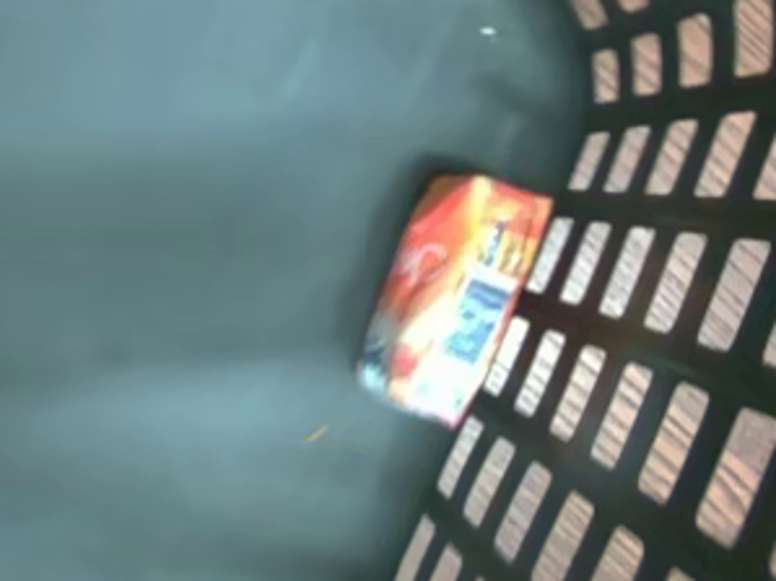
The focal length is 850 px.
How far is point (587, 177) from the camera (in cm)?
27.8
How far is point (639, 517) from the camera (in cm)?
19.0
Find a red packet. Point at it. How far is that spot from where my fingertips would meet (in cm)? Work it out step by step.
Where the fingertips would meet: pixel (361, 544), depth ≈ 9.5 cm
Red packet: pixel (473, 234), depth ≈ 24.7 cm
Forward = object depth - fingertip depth = 24.7 - 9.5 = 15.2 cm
Right of the fingertips ≈ 3.1 cm
Down from the fingertips ≈ -3.7 cm
Straight-line distance = sqrt(forward^2 + right^2 + down^2) = sqrt(15.2^2 + 3.1^2 + (-3.7)^2) = 15.9 cm
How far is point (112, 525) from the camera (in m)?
0.283
